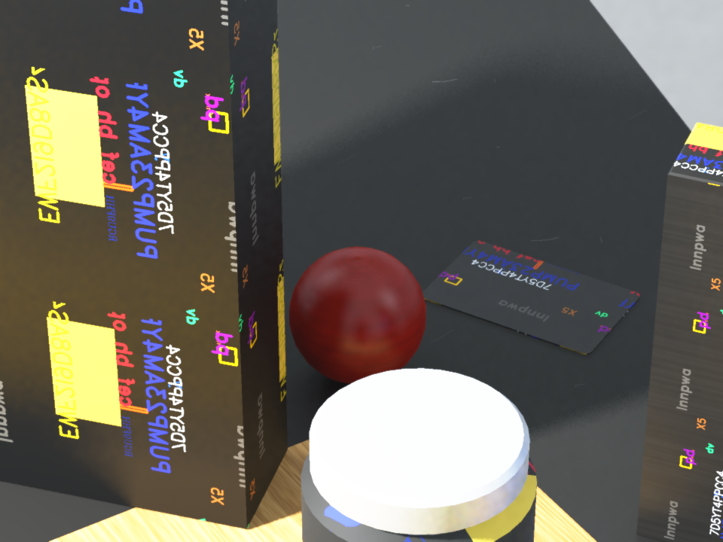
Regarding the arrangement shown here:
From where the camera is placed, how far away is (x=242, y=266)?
87.2 centimetres

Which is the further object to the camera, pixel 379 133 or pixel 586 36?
pixel 586 36

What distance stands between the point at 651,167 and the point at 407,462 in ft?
1.45

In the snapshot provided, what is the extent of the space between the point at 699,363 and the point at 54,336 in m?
0.25

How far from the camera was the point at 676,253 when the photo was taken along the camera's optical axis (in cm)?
85.6

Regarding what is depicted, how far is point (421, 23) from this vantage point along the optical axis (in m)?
1.28

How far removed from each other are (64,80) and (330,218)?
29.9cm

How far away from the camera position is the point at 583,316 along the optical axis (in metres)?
1.06

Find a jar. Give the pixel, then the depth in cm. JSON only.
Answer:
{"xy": [418, 463], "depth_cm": 75.2}

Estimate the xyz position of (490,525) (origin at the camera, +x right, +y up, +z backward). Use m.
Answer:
(0.041, -0.081, -0.753)

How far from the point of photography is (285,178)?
115.2 cm

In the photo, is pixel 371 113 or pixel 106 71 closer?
pixel 106 71

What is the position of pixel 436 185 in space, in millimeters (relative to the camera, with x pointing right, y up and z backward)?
(36, 41, -1147)

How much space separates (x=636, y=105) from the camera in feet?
3.97

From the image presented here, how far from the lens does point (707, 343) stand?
34.34 inches

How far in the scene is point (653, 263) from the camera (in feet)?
3.58

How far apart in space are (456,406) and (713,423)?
0.504 feet

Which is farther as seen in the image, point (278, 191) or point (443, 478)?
point (278, 191)
